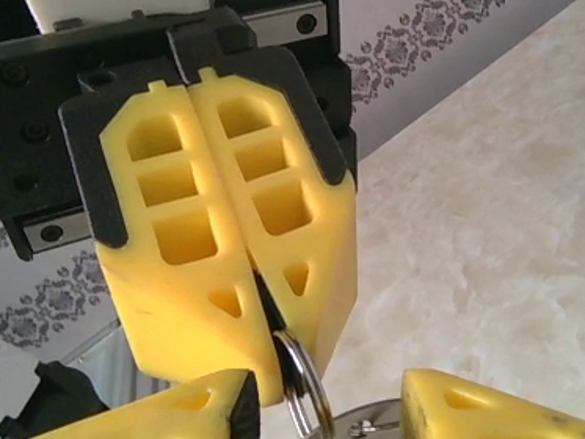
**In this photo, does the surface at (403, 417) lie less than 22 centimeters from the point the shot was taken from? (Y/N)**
Y

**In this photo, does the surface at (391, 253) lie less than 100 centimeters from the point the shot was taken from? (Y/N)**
Y

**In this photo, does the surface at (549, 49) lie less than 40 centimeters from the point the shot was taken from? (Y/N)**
N

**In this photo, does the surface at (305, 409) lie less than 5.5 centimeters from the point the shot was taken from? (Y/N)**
N

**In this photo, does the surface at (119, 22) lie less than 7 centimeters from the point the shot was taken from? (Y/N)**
N

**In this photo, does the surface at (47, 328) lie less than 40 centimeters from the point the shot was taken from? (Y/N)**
N

